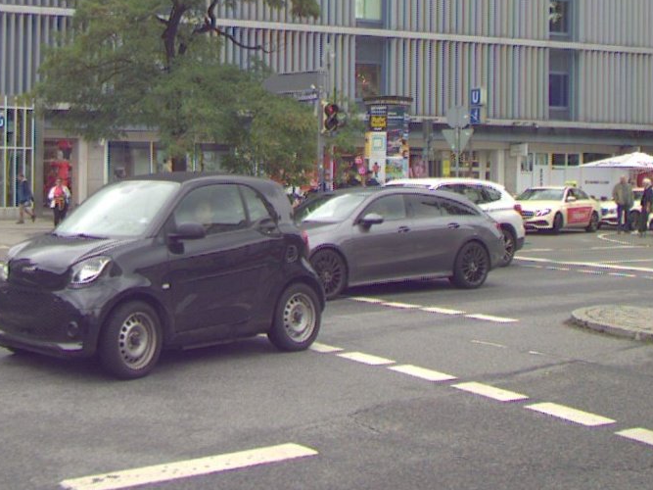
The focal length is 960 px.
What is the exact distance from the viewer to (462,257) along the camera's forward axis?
567 inches

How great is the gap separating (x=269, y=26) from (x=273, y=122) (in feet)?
73.3

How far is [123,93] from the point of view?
2446 centimetres

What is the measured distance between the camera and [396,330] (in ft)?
32.3

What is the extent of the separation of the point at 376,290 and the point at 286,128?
40.2 feet

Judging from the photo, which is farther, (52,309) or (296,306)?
(296,306)

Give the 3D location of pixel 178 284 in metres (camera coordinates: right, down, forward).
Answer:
(-1.17, 0.31, 7.57)

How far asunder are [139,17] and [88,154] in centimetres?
1976

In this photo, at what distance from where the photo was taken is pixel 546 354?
8.70 meters

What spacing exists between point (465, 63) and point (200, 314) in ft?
145

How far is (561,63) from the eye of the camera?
2125 inches

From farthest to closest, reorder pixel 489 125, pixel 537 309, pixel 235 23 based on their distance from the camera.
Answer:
1. pixel 489 125
2. pixel 235 23
3. pixel 537 309

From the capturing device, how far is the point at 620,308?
35.7 ft

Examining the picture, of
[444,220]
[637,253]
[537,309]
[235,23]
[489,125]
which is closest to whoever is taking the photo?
[537,309]

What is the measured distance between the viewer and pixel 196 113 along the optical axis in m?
23.3

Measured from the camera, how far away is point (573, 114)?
5373 centimetres

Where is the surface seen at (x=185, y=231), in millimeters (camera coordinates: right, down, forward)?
(-1110, -93, 7551)

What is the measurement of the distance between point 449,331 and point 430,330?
8.7 inches

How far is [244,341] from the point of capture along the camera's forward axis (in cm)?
906

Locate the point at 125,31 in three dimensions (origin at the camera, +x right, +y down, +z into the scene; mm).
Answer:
(-5092, -5230, 23947)

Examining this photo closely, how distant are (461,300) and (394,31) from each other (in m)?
37.3

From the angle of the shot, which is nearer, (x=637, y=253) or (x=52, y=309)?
(x=52, y=309)

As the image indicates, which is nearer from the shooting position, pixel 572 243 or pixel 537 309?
pixel 537 309
